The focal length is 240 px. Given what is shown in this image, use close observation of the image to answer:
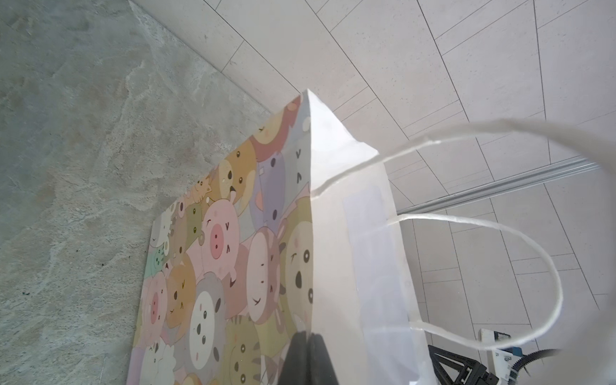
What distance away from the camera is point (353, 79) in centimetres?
55.4

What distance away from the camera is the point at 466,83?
0.54 meters

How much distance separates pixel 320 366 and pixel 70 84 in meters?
0.40

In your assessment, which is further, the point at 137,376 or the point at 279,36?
the point at 279,36

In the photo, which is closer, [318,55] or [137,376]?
[137,376]

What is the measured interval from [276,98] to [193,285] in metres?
0.49

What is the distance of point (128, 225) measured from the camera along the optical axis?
0.28 m

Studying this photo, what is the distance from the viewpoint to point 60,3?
31.1 centimetres

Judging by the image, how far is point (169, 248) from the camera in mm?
253

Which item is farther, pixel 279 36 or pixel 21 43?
pixel 279 36

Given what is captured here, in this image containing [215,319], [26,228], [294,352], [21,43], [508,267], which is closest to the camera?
[294,352]

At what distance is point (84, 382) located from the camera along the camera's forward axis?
0.705 feet

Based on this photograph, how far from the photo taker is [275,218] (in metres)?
0.14

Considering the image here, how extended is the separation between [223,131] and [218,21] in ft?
0.70

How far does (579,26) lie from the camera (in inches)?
17.48

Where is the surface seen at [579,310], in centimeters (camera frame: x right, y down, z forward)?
(69.8, 28.3, 60.7)

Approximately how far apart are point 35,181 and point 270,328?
0.29 meters

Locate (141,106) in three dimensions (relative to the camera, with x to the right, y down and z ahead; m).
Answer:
(-0.239, -0.114, 0.343)

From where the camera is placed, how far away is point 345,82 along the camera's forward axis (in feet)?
1.83

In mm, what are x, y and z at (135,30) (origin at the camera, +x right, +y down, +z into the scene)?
(-266, -233, 376)

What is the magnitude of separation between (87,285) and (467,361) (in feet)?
1.93

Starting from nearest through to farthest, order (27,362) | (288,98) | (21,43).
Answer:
(27,362)
(21,43)
(288,98)

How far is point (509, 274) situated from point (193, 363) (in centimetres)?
90.8
